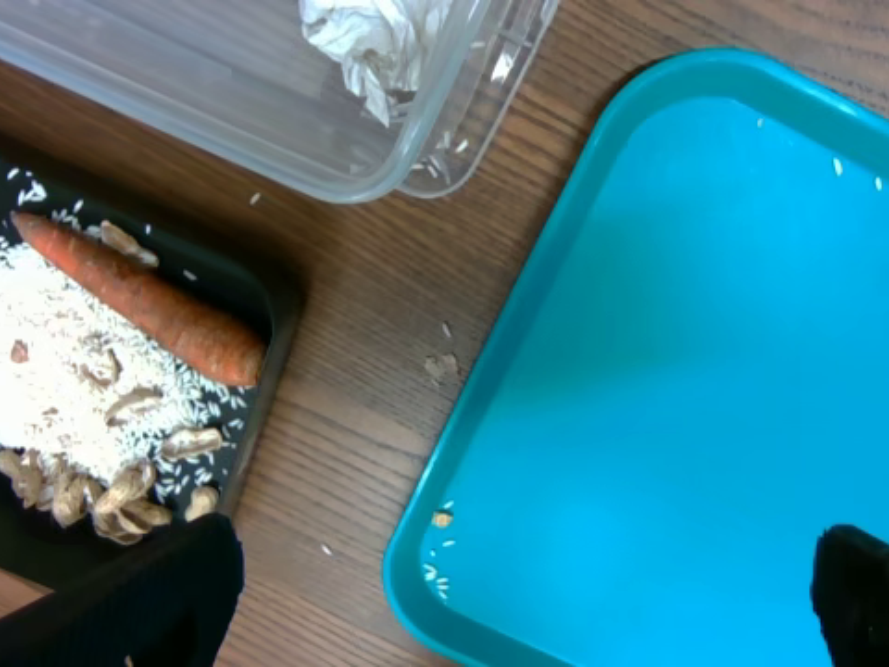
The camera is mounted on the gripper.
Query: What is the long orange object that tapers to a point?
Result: It is a carrot.
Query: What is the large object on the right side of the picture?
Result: It is a blue tray with a raised rim.
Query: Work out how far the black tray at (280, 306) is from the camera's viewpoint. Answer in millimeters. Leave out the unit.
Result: 260
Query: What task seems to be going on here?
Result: Food items seem to be getting moved or sorted between containers on a table.
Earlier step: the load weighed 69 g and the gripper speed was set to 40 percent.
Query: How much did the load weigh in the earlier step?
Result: 69 g
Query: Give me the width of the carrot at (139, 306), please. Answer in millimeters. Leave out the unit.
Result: 24
